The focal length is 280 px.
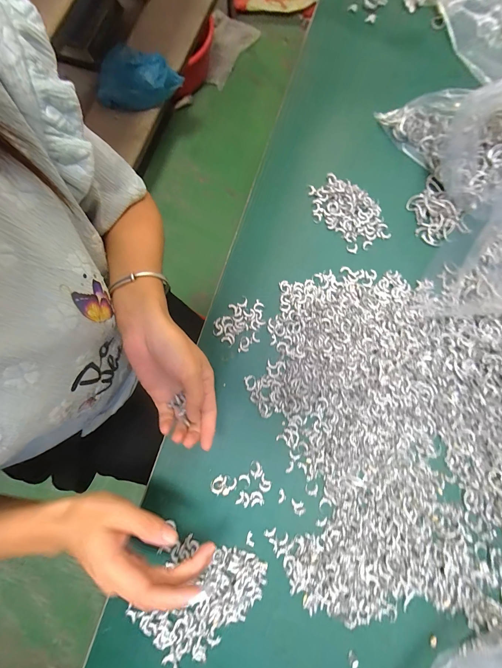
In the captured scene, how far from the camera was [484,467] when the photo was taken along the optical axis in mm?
320

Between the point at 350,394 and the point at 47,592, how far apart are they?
120.9 cm

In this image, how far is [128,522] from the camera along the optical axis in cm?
23.7

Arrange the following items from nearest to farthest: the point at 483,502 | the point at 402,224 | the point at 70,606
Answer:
the point at 483,502 < the point at 402,224 < the point at 70,606

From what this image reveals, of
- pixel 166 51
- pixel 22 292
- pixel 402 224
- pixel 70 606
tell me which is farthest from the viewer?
pixel 166 51

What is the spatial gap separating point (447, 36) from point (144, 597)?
0.763 m

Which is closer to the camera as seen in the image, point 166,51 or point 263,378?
point 263,378

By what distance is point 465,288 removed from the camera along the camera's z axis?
35.6cm

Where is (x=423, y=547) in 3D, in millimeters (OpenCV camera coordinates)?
(186, 230, 299)

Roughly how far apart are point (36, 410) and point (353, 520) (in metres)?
0.330

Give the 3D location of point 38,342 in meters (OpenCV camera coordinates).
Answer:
(-0.157, 0.006, 0.205)

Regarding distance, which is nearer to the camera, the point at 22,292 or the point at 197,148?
the point at 22,292

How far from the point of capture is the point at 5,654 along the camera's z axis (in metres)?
0.873

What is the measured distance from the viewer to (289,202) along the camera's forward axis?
394 mm

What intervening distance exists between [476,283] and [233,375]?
1.090ft

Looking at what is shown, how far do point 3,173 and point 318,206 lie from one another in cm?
32.7

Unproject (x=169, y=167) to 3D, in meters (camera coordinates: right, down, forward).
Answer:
(-0.369, -0.752, 1.248)

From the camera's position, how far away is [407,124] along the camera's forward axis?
387mm

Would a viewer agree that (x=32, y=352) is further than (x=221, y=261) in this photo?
No

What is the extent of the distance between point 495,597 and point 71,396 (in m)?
0.485

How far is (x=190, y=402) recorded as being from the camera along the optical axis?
0.258 metres

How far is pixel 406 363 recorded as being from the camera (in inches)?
12.90

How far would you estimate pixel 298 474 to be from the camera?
317 millimetres
